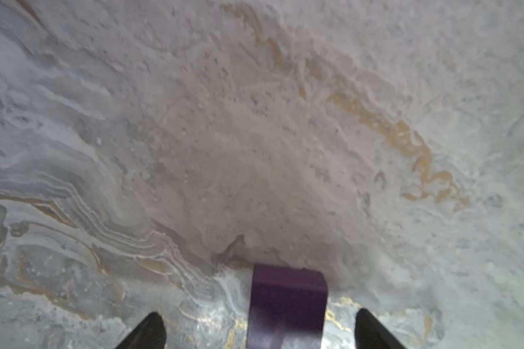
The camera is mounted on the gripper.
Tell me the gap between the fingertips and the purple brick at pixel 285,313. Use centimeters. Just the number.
1.2
